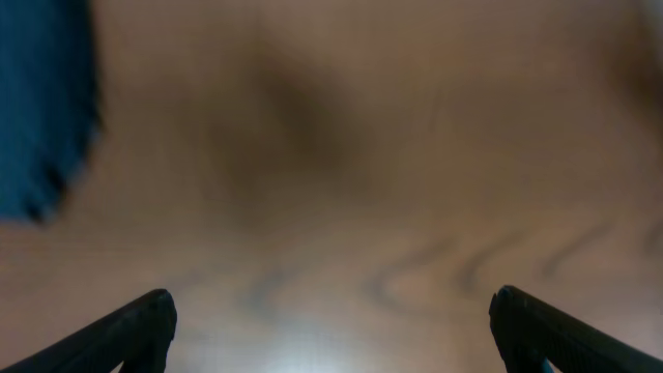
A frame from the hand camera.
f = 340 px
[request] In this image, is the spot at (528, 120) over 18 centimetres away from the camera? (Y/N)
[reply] Y
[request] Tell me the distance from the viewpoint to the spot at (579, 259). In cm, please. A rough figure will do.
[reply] 36 centimetres
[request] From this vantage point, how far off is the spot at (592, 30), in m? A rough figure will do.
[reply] 0.44 metres
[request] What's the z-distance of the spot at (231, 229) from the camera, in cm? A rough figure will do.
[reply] 31 centimetres
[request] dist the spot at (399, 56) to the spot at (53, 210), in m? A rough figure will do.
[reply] 0.37 metres
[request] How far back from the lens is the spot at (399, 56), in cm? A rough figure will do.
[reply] 38 centimetres
